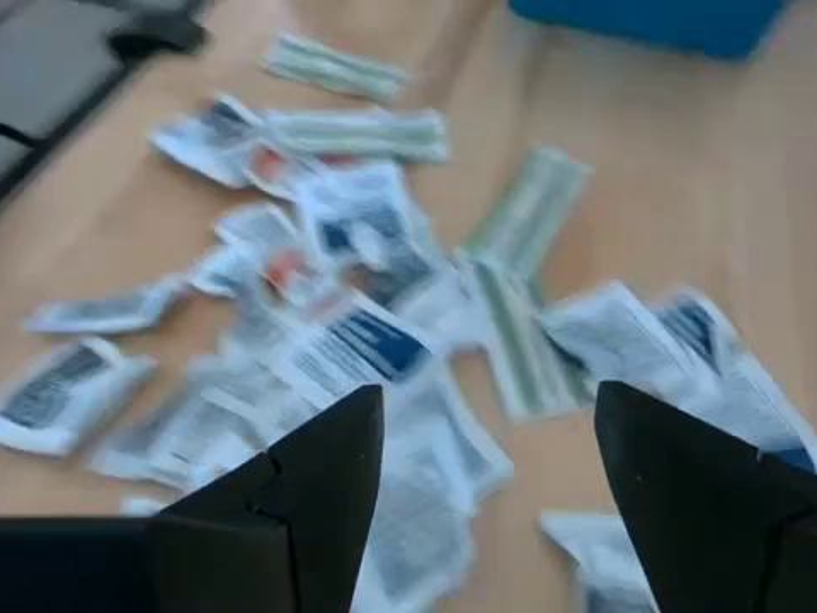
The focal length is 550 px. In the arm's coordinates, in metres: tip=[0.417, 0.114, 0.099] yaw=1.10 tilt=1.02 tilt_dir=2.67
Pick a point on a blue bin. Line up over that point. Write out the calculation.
Blue bin: pixel (717, 28)
Where the gripper would land: (467, 537)
Gap right in the image ≈ 0.164 m
Gap up in the image ≈ 0.297 m
Image right, in the arm's axes = (cos(yaw), sin(yaw)) = (cos(1.10), sin(1.10)) = (0.454, 0.891)
Image up, in the arm's axes = (-sin(yaw), cos(yaw)) = (-0.891, 0.454)
Move = gap right · image right + gap up · image up = 0.164 · (0.454, 0.891) + 0.297 · (-0.891, 0.454) = (-0.190, 0.281) m
Target = tip + move = (0.417, 0.114) + (-0.190, 0.281) = (0.227, 0.395) m
Distance to move = √((-0.190)² + 0.281²) = 0.339 m
Lined up to begin with (within 0.02 m)? 0.339 ≥ 0.02, so no
